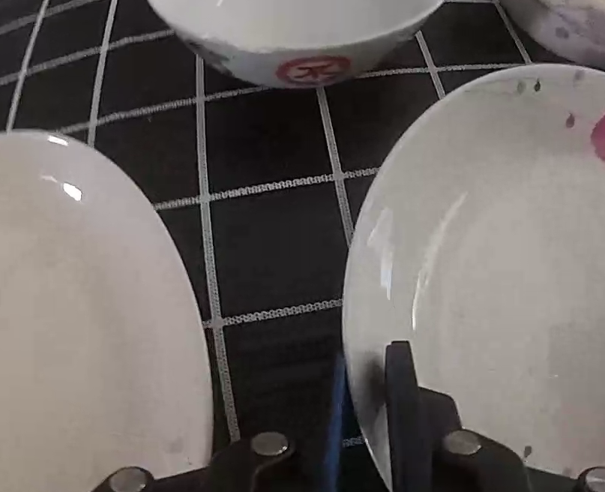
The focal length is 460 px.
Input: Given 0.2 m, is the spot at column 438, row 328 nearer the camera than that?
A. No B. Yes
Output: B. Yes
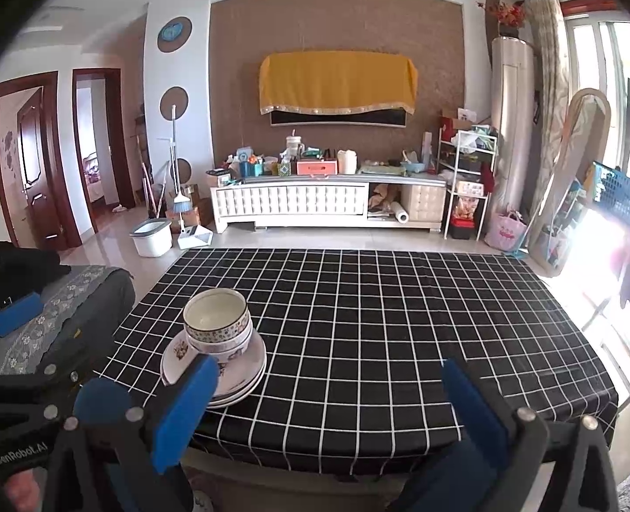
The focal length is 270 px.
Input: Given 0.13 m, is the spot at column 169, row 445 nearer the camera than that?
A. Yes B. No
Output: A. Yes
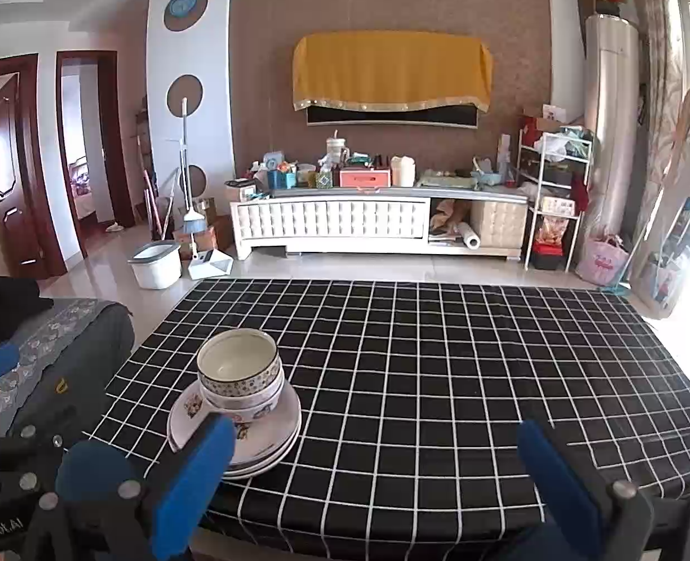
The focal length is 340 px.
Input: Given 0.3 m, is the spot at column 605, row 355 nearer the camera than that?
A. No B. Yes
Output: A. No
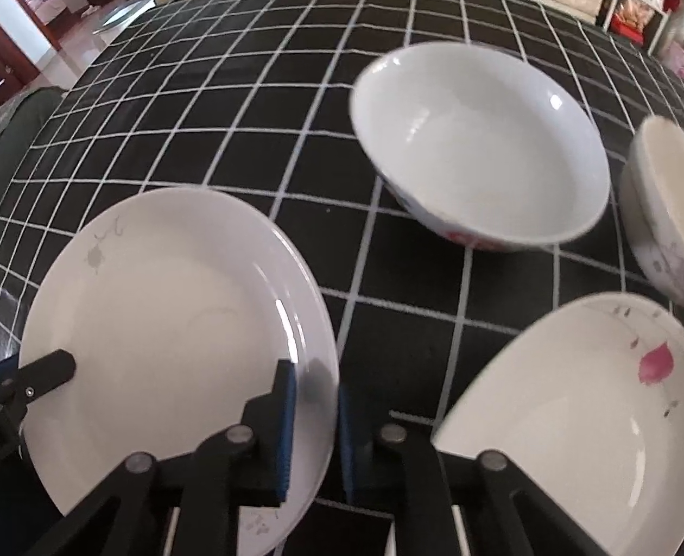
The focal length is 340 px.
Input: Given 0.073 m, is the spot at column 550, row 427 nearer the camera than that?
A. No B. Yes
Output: A. No
